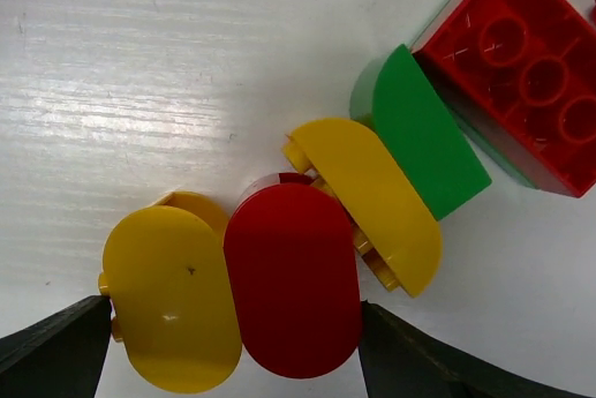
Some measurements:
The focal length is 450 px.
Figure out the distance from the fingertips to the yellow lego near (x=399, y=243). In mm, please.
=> That's about 57 millimetres.
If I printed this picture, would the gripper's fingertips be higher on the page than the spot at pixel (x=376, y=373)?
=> Yes.
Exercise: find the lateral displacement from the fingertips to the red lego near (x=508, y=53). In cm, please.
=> Close to 7.6 centimetres right.
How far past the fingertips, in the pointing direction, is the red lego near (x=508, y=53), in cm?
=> 3.9 centimetres more.
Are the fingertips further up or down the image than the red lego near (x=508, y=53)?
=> The fingertips are further down in the image.
